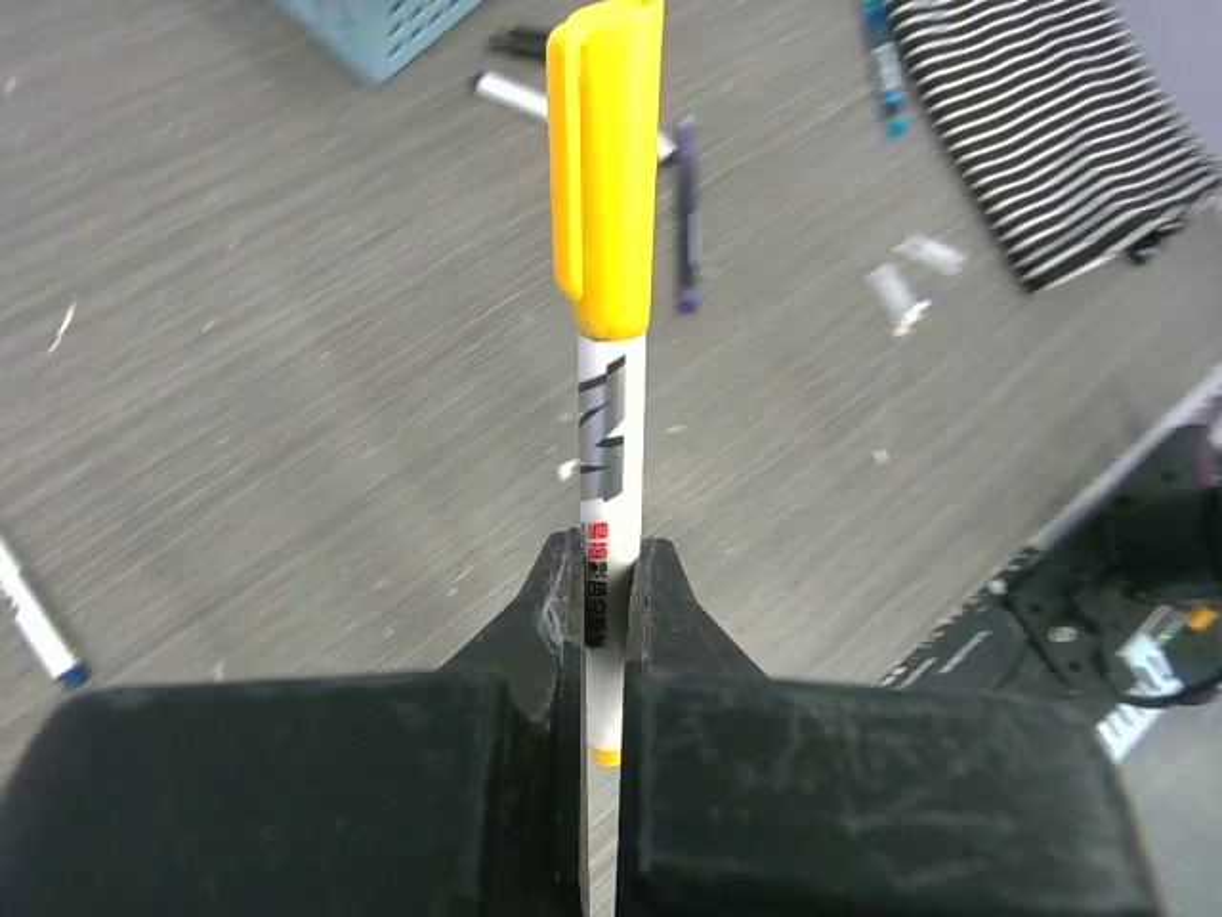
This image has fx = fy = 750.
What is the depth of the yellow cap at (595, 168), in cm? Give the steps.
Actual size: about 1.3 cm
Edge pixels: (551, 166), (656, 171)
Size in the image = sqrt((656 - 551)^2 + (171 - 166)^2) = 105 px
Distance from the camera = focal length * actual size / size in the image = 750 * 1.3 / 105 = 9.3 cm
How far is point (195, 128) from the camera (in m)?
0.369
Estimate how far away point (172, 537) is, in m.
0.332
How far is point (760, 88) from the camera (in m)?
0.458
